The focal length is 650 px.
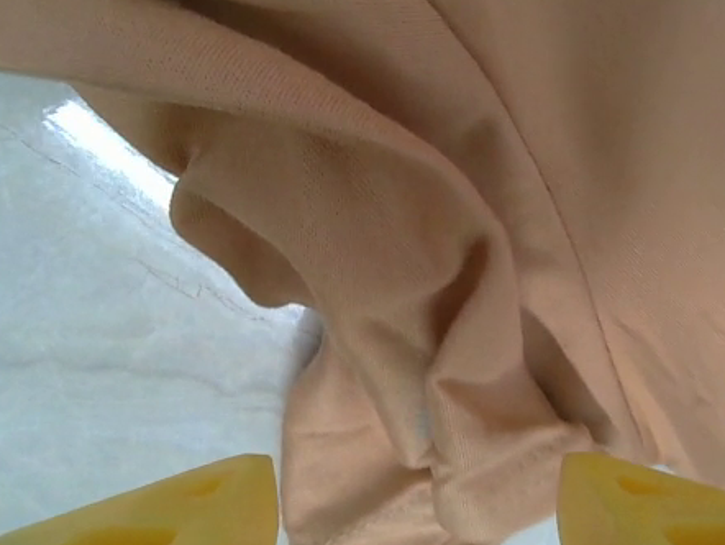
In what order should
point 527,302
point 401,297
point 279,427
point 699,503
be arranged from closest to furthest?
point 699,503 < point 401,297 < point 527,302 < point 279,427

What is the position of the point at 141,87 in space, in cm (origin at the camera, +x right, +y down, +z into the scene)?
(-2.6, -2.2, 7.7)

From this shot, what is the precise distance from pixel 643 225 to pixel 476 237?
0.040 m

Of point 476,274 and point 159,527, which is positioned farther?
point 476,274

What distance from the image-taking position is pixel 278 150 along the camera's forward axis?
3.43 inches

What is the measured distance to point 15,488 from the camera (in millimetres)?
146

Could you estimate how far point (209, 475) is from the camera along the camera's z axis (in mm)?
85

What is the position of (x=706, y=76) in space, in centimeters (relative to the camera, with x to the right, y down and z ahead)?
(5.6, -3.2, 10.0)

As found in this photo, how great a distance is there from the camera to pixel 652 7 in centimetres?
9.4

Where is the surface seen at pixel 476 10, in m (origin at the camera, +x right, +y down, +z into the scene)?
(0.017, -0.039, 0.093)

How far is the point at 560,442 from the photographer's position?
115 millimetres

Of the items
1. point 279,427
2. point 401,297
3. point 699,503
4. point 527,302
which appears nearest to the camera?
point 699,503

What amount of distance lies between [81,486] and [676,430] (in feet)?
0.442

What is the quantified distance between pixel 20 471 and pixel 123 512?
82 mm

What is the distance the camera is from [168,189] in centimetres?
10.8

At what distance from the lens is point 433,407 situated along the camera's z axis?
0.103 metres

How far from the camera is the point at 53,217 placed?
110mm

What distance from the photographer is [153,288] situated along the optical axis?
11.9 centimetres

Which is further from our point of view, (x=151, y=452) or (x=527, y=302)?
(x=151, y=452)

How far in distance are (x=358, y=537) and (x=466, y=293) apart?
6.6 centimetres

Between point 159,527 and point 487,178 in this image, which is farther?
point 487,178

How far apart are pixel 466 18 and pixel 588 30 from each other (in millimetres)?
19

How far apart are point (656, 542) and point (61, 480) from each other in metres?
0.125
